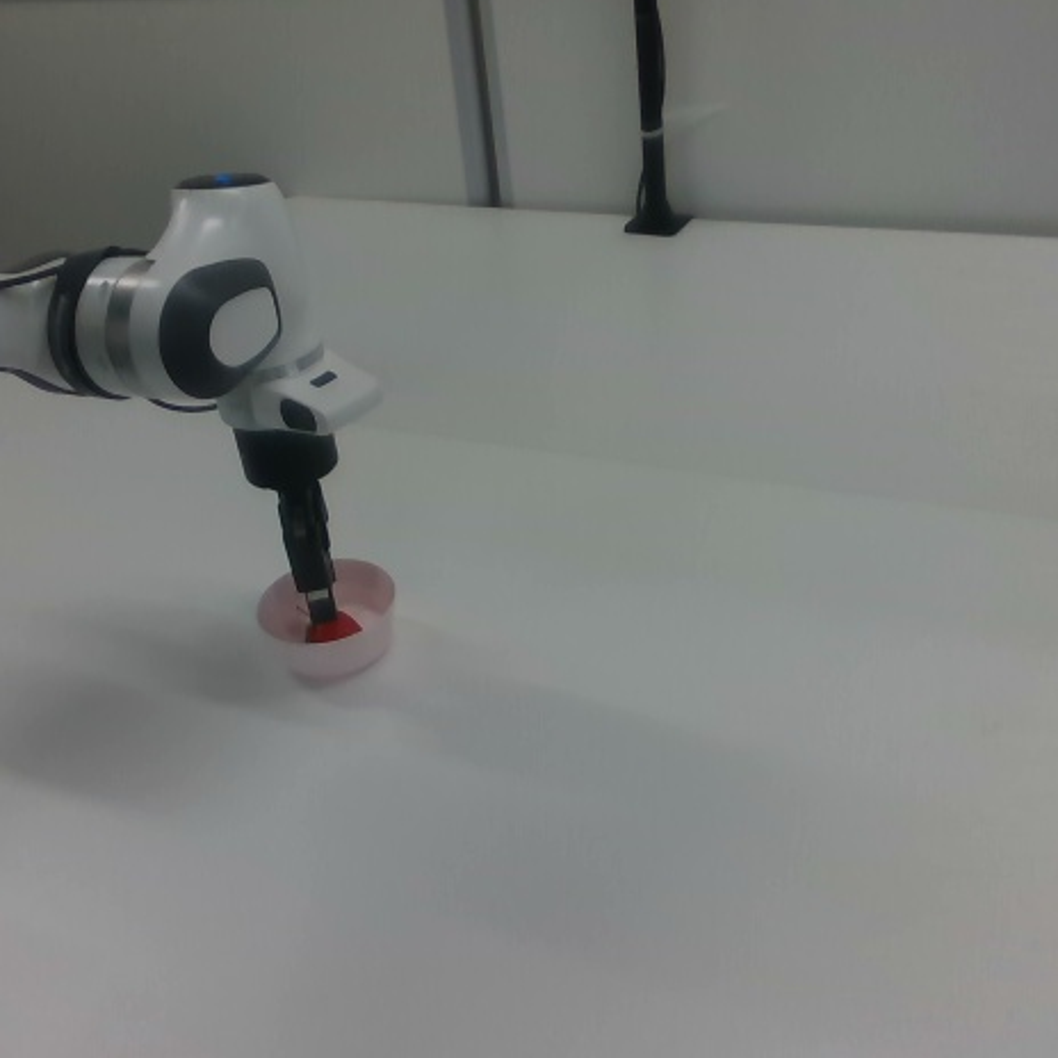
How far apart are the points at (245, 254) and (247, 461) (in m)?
0.173
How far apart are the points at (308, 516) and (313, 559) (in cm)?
3.4
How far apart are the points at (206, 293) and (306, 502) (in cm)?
21.1
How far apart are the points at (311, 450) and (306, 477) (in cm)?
2.2
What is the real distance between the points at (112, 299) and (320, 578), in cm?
27.5
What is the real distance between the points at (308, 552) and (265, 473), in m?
0.069
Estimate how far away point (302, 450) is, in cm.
104.1
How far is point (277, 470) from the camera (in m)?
1.044
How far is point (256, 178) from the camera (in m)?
0.964
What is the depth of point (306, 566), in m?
1.053
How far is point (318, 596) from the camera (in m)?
1.095
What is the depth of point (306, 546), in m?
1.042
